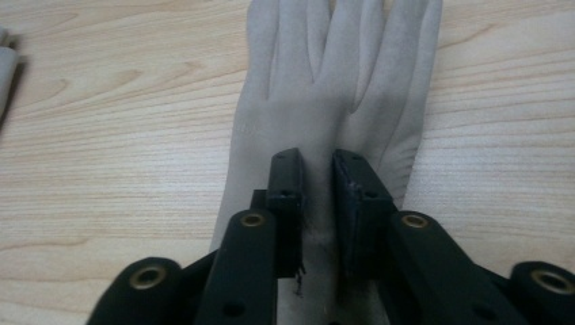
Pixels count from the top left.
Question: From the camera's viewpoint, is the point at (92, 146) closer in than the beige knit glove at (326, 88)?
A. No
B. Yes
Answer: A

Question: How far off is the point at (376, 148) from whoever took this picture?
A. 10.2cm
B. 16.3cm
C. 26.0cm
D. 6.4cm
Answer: A

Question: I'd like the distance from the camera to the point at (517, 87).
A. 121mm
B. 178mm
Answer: A

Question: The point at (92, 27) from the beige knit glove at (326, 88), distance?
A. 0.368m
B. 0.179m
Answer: B

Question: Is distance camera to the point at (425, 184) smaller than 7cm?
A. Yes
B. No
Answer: B

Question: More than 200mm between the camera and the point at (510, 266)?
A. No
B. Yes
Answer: A

